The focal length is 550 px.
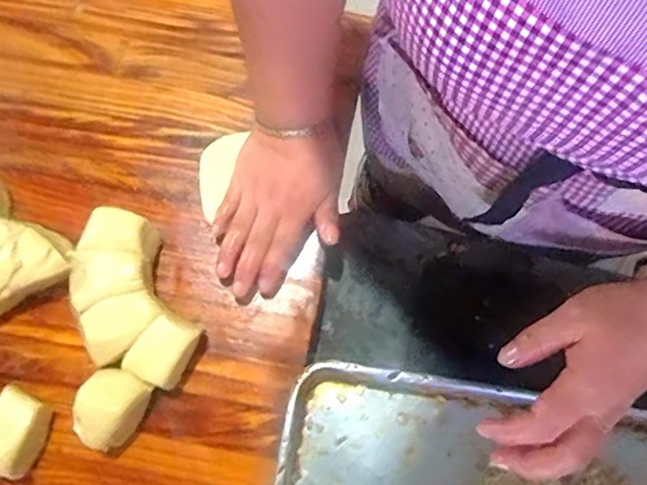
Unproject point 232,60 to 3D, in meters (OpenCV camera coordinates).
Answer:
(-0.095, -0.189, 0.574)

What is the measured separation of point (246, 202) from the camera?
505 mm

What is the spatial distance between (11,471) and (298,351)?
0.842ft

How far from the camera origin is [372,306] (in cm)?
57.5

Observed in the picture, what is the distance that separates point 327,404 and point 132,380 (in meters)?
0.182

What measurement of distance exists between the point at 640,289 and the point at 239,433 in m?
0.340

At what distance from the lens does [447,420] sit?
1.746 feet

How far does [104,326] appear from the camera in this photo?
18.95 inches

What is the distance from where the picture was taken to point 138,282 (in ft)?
1.595

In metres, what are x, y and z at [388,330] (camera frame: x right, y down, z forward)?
(0.066, 0.090, 0.570)

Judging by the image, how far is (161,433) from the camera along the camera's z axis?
19.58 inches

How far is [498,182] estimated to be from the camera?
40.7 cm

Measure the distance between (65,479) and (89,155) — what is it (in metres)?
0.305

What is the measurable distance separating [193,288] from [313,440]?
184 millimetres

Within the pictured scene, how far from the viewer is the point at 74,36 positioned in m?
0.585

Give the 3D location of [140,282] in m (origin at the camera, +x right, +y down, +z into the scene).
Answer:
(-0.162, 0.035, 0.487)

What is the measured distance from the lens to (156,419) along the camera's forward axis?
1.646ft

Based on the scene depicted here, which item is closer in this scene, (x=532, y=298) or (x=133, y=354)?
(x=133, y=354)

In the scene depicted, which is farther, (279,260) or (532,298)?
(532,298)

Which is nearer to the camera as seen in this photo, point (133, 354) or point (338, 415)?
point (133, 354)

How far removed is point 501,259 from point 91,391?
0.409 metres
